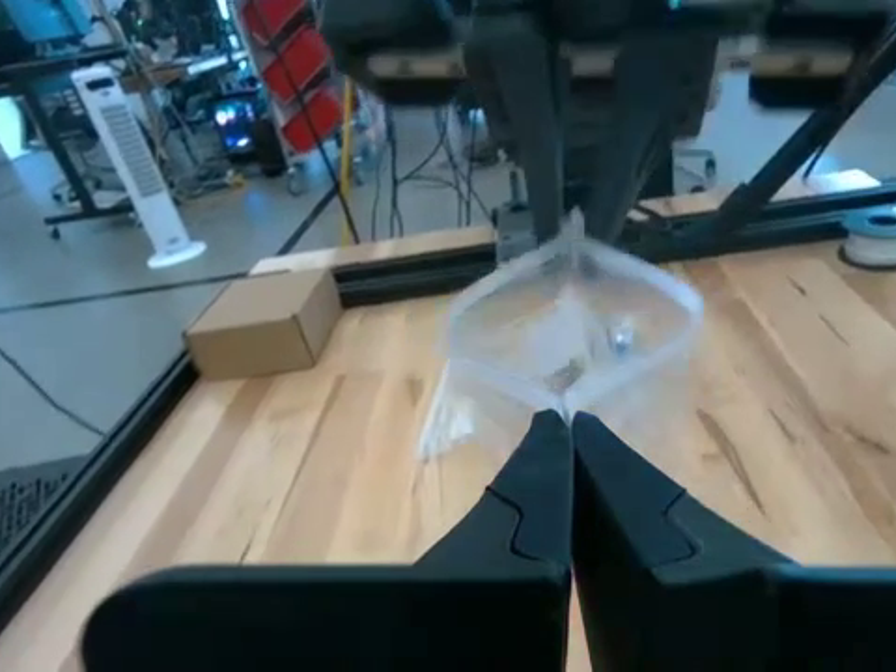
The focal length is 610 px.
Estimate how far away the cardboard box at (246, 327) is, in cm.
53.2
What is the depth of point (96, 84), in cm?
267.6
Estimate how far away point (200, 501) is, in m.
0.405
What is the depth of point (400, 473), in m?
0.399
